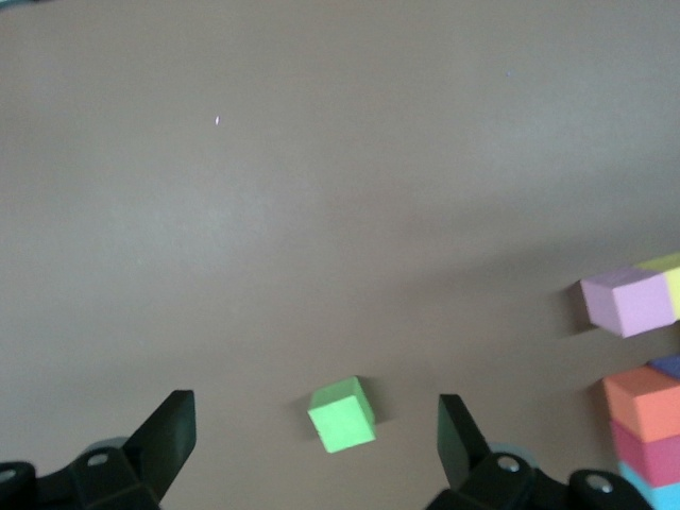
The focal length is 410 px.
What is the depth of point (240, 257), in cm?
52.8
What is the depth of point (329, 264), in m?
0.526
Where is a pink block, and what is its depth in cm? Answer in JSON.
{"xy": [655, 459], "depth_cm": 48.6}
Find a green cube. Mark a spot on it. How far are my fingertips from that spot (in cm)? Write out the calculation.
Where the fingertips would meet: pixel (317, 415), depth ≈ 16.4 cm
Green cube: pixel (341, 413), depth ≈ 48.5 cm
Ahead = object depth - fingertip depth = 48.5 - 16.4 = 32.1 cm
Right of the fingertips ≈ 0.8 cm
Down from the fingertips ≈ 12.0 cm
Straight-line distance = sqrt(ahead^2 + right^2 + down^2) = sqrt(32.1^2 + 0.8^2 + 12.0^2) = 34.3 cm
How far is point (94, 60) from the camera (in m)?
0.501
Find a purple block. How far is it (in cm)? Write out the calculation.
Location: (627, 298)
Edges: (619, 268), (637, 333)
Size in the image = sqrt((637 - 619)^2 + (333 - 268)^2) = 67 px
Actual size ≈ 8.1 cm
Distance = focal length * actual size / size in the image = 410 * 8.1 / 67 = 49.6 cm
